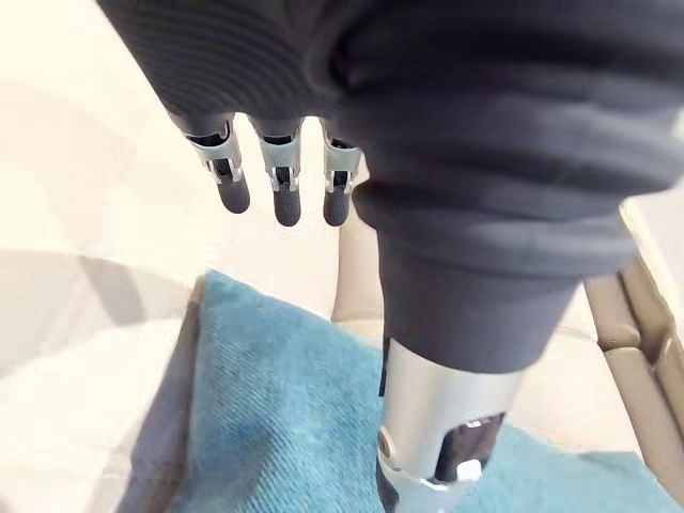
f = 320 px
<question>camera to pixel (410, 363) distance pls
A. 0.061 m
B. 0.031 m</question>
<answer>A</answer>
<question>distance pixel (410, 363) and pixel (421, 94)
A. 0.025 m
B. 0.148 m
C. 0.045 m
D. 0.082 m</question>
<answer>C</answer>
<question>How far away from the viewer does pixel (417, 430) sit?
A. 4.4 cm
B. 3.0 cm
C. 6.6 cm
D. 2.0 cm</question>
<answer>C</answer>
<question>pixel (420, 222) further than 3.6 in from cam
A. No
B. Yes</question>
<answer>A</answer>
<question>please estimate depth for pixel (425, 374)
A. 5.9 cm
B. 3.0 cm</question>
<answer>A</answer>
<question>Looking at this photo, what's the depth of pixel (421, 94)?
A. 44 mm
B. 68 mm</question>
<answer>A</answer>
